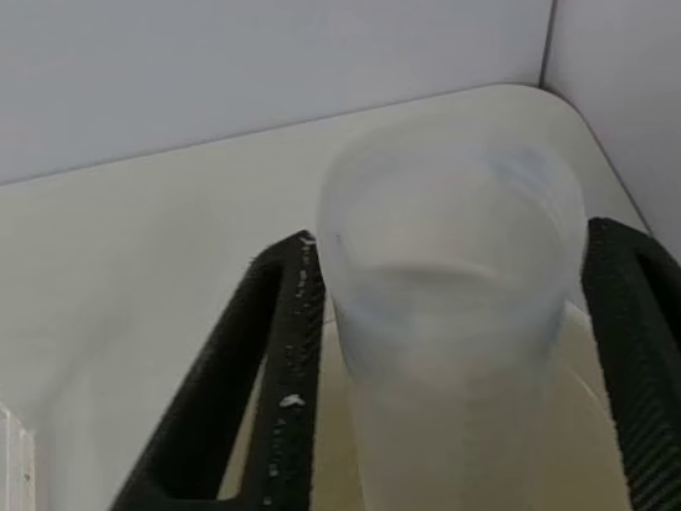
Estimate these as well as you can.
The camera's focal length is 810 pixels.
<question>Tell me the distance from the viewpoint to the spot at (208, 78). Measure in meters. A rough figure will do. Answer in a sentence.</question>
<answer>From where the picture was taken, the spot at (208, 78) is about 0.28 m away.</answer>
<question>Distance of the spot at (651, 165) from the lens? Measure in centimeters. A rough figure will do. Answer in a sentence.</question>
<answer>From the viewpoint of this photo, the spot at (651, 165) is 25 cm away.</answer>
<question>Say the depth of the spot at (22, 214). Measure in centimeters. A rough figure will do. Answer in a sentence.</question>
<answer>Along the camera's viewing axis, the spot at (22, 214) is 28 cm out.</answer>
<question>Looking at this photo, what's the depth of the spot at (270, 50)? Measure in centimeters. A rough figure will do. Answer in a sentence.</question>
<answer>Looking through the camera, the spot at (270, 50) is about 27 cm away.</answer>
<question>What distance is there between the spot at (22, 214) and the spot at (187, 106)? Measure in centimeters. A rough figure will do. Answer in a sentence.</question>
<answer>The direct distance between the spot at (22, 214) and the spot at (187, 106) works out to 7 cm.</answer>
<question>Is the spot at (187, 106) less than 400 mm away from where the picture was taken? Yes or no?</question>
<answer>yes</answer>
